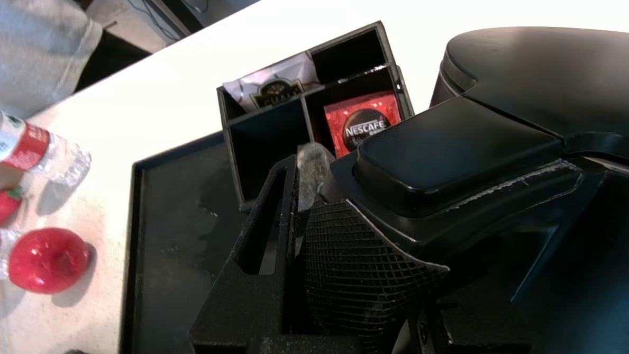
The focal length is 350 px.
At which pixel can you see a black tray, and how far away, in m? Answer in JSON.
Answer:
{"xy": [176, 245], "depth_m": 0.404}

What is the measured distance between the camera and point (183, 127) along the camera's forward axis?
18.79 inches

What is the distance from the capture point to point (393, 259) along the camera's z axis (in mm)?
73

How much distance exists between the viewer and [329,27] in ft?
1.452

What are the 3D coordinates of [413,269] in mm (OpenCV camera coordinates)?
(21, 20, 72)

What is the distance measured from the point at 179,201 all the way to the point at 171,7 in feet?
3.867

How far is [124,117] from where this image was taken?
535mm

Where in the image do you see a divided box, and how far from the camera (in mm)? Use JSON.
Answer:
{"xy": [302, 118], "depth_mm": 341}

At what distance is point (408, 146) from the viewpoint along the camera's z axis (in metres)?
0.083

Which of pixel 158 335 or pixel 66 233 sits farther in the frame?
pixel 66 233

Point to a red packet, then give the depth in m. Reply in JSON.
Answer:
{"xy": [363, 127], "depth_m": 0.321}

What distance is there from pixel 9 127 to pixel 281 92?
361mm

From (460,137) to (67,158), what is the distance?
0.563 m

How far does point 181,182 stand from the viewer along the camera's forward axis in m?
0.440

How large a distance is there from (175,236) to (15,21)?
0.494 m

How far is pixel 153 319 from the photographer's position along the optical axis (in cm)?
37.4

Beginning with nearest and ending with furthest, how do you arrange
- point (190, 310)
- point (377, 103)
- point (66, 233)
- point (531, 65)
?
point (531, 65) → point (377, 103) → point (190, 310) → point (66, 233)

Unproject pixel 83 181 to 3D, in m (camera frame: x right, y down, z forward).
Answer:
(-0.350, 0.007, 0.512)

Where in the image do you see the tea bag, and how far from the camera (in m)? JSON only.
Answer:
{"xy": [312, 169], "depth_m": 0.281}

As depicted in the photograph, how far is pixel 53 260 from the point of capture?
1.285 feet

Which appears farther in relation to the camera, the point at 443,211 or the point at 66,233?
the point at 66,233
